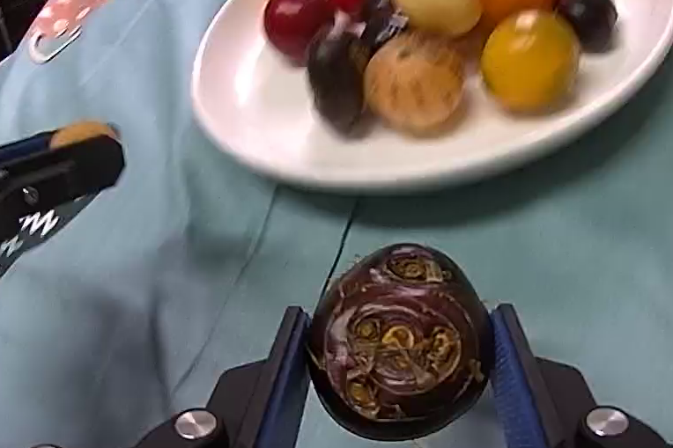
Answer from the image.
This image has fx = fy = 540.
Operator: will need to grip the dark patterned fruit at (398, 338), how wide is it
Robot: 4.0 cm
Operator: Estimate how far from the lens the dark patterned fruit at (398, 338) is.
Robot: 10.7 cm
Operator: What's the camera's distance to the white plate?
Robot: 28.2 cm
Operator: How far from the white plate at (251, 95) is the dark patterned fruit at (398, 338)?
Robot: 20.8 cm
